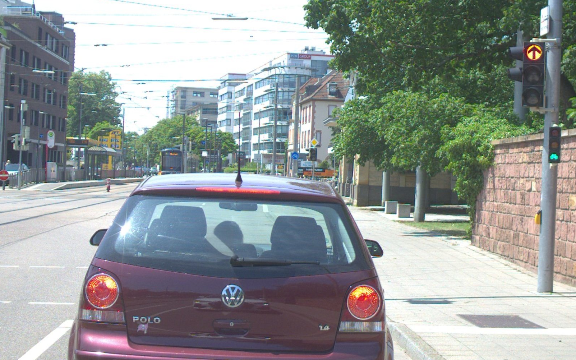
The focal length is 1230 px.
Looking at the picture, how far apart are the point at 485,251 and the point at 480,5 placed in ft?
26.6

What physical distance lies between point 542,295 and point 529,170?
4.93 metres

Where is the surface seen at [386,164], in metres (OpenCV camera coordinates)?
(4.76, -0.73, 59.94)

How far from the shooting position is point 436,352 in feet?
32.9

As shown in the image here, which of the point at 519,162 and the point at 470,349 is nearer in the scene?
the point at 470,349

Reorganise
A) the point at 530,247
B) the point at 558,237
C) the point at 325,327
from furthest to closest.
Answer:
the point at 530,247
the point at 558,237
the point at 325,327

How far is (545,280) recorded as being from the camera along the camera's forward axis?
1783 cm

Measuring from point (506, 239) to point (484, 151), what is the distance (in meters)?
2.03

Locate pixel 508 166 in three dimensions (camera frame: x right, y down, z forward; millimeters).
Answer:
(3909, -236, 21895)

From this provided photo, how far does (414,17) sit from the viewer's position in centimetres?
2673

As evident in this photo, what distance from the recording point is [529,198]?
2025 centimetres

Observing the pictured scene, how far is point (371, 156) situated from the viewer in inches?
2358

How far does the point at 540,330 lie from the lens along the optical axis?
11.7 meters

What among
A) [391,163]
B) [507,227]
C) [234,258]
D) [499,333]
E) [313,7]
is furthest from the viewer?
[391,163]

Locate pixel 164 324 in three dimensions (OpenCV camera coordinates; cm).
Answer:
(-58, 68, 578)

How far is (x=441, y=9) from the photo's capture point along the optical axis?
1085 inches

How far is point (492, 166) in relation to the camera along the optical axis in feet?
75.1

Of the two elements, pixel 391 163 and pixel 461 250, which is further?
pixel 391 163

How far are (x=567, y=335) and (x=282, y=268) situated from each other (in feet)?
17.8

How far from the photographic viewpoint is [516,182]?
21.2 meters

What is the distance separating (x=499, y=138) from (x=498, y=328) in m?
11.1

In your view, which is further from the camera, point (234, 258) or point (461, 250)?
point (461, 250)

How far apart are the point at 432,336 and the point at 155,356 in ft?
18.5
